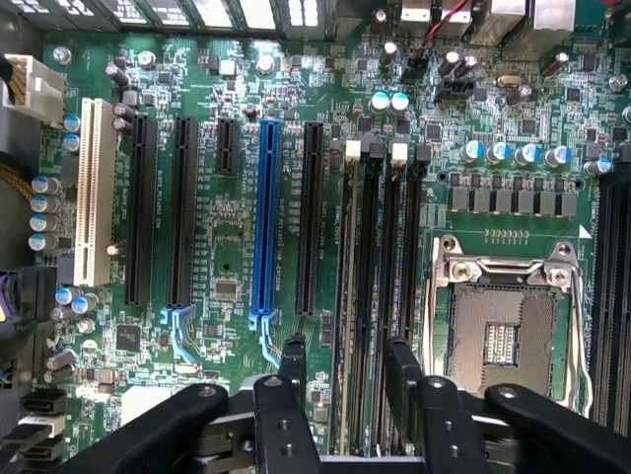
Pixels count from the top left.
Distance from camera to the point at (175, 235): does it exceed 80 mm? yes
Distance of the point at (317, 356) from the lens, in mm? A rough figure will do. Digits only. 189
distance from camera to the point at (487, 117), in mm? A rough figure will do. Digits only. 186
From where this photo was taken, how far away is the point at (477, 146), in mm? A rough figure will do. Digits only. 179
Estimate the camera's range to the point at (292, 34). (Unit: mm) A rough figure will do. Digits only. 183
